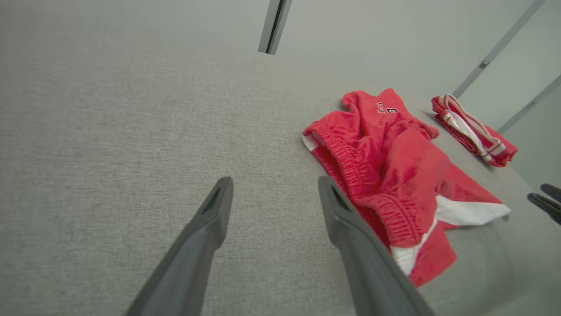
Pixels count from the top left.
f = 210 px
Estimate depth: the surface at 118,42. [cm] 28.1 centimetres
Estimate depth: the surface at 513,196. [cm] 38.4 centimetres
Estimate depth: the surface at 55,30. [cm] 26.3 centimetres
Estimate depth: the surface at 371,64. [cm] 88.5 centimetres
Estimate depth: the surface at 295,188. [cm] 20.7 centimetres
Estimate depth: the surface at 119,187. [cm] 15.3 centimetres
